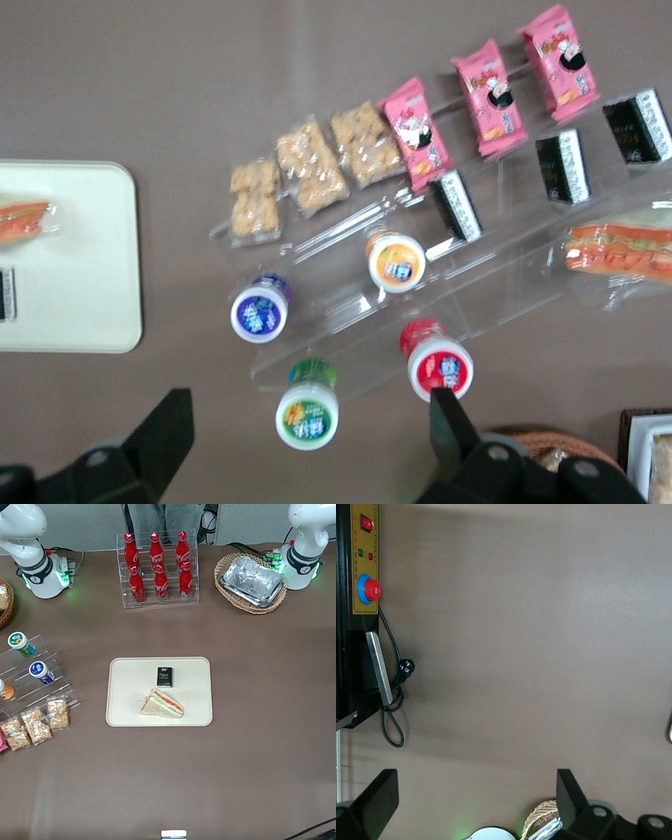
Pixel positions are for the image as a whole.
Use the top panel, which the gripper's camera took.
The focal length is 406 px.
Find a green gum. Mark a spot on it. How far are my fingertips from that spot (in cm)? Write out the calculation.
Where the fingertips would meet: at (315, 391), depth ~ 15.5 cm
Green gum: at (307, 414), depth ~ 35.5 cm
Forward = object depth - fingertip depth = 35.5 - 15.5 = 20.0 cm
Right of the fingertips ~ -2.0 cm
Down from the fingertips ~ 8.9 cm
Total distance = sqrt(forward**2 + right**2 + down**2) = sqrt(20.0**2 + (-2.0)**2 + 8.9**2) = 22.0 cm
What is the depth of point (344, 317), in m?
0.578
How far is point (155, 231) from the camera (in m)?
0.567
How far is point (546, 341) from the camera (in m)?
0.587
